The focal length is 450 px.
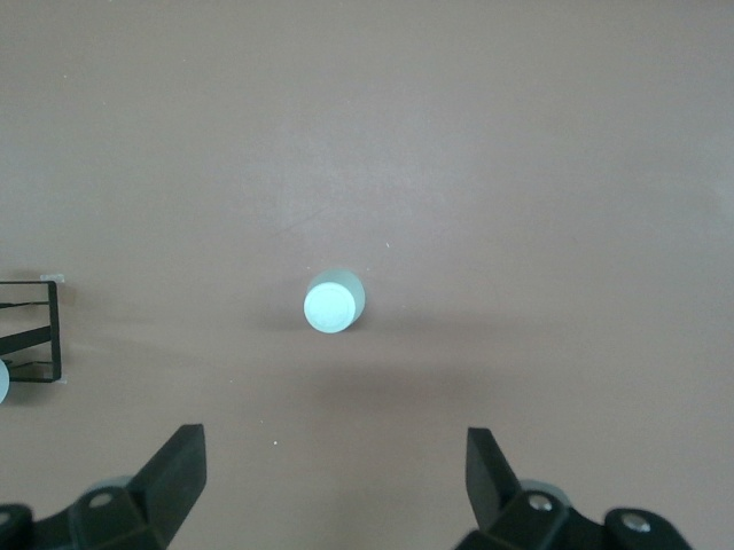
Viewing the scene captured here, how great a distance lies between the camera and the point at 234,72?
21.41 inches

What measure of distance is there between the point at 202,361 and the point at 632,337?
55.9 cm

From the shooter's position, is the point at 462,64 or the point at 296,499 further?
the point at 296,499

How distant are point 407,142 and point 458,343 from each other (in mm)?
262

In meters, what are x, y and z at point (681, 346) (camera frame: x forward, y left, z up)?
(0.570, -0.405, -0.091)

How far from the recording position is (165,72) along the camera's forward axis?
0.54 metres

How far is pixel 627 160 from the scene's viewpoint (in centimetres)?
55.0

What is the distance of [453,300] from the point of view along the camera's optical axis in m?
0.57

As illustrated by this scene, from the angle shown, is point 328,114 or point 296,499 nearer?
point 328,114

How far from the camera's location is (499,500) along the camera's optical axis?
0.374ft

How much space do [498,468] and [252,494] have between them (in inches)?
22.23

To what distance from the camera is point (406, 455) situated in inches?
23.10

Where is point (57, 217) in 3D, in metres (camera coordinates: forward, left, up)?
(0.561, 0.398, 0.076)

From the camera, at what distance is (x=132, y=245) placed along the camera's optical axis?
56.4 cm

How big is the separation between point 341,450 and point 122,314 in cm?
33.7

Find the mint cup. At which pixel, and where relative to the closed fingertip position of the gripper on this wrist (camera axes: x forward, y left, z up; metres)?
[335, 304], offset (0.321, 0.027, 0.030)

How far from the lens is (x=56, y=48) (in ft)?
1.78
